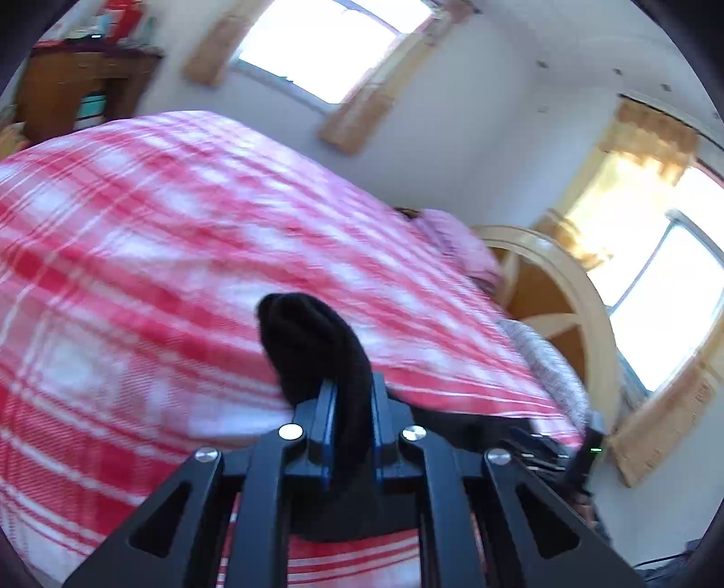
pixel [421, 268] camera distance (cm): 90.8
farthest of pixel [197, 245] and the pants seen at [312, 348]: pixel [197, 245]
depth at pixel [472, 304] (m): 0.996
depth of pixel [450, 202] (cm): 229.1
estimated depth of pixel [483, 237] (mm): 1795
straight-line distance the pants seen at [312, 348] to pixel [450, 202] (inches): 100.4
